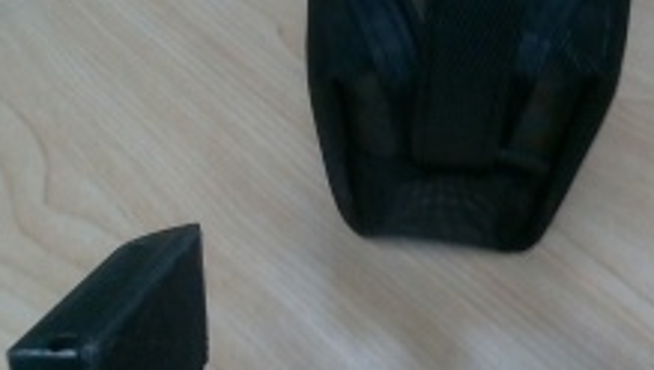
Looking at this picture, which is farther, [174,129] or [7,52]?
[7,52]

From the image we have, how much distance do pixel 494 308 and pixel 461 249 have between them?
21 millimetres

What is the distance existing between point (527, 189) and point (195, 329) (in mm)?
98

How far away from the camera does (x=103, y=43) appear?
26.6 cm

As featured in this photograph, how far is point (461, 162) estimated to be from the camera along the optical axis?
15.2 centimetres

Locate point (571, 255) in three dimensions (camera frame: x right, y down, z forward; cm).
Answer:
(6.9, 2.0, 17.7)

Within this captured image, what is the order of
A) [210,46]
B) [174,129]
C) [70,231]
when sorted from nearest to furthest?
[70,231] < [174,129] < [210,46]

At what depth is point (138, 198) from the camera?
0.206 m

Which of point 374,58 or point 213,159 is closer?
point 374,58

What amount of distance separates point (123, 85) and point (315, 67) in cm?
11.7

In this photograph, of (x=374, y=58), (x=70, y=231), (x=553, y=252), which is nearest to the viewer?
(x=374, y=58)

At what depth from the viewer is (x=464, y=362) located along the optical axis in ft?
0.517

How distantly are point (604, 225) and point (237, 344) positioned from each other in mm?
109

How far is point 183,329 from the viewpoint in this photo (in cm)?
9.0

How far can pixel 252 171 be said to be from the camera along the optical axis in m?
0.211

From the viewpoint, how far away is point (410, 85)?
14.1cm

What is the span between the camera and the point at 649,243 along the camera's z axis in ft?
0.583

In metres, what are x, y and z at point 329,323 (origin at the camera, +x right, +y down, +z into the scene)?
(0.001, 0.037, 0.169)

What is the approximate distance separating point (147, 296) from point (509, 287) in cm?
11.7

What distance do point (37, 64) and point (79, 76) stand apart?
0.066 feet

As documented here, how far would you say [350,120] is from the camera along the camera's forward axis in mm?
155

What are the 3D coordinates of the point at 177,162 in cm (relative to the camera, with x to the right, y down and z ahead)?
(-4.8, -0.7, 21.6)

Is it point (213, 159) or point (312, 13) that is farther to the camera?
point (213, 159)
